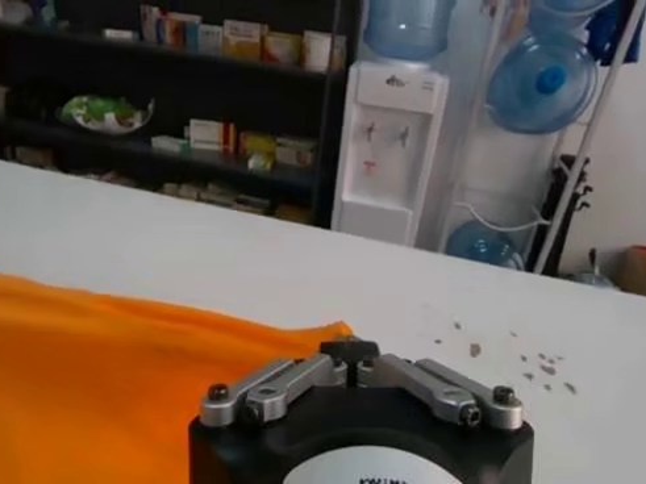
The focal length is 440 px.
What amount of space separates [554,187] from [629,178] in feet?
0.948

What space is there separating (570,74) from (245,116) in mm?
1161

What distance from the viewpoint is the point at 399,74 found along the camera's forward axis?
125.7 cm

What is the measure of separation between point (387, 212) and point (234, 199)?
2.367 ft

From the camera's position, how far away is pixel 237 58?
1.492m

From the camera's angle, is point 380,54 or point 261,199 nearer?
point 380,54

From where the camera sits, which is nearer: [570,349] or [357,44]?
[570,349]

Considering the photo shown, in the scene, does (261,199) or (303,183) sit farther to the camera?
(261,199)

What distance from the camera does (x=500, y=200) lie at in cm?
169.1

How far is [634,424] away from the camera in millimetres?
292

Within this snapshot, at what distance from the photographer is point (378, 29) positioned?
4.312 ft

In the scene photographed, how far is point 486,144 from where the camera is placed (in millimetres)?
1611

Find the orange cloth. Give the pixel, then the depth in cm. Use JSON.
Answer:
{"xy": [58, 380], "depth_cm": 26.8}

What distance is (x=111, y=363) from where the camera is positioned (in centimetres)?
27.7

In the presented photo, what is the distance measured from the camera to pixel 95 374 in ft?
0.893

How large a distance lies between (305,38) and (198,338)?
1367 mm

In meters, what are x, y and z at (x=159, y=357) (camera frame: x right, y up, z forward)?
(-0.106, -0.075, 0.282)

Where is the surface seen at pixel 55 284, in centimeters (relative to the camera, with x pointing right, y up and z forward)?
(-22.3, -3.6, 36.3)
